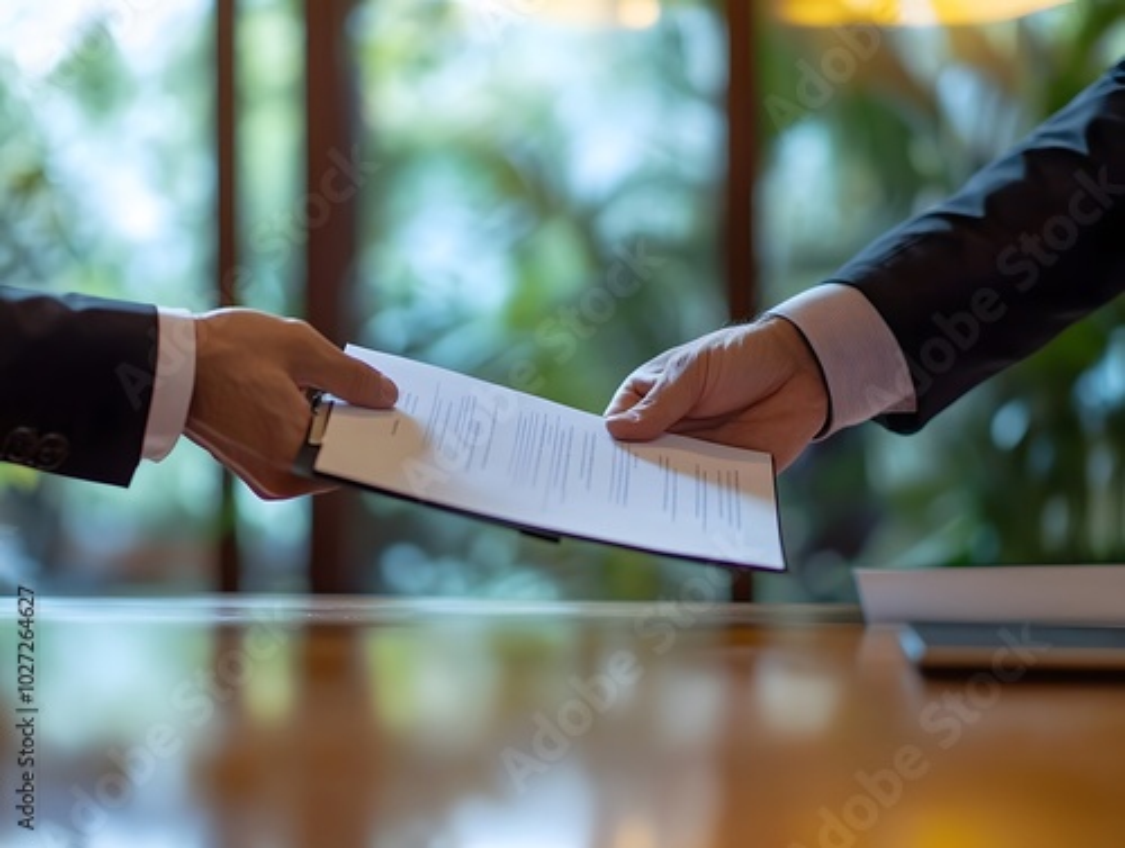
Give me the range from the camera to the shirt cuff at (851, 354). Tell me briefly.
That's 1.175 m.
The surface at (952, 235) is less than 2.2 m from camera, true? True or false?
True.
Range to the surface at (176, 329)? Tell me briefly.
Maybe 1.033 m.
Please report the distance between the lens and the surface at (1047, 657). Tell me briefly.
It's 1.074 m away.
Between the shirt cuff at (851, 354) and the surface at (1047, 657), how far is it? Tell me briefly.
0.206 m
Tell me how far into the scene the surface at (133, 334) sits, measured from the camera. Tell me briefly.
The camera is 1.020 m from the surface at (133, 334).
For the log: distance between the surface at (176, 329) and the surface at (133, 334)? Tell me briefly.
They're about 0.022 m apart.
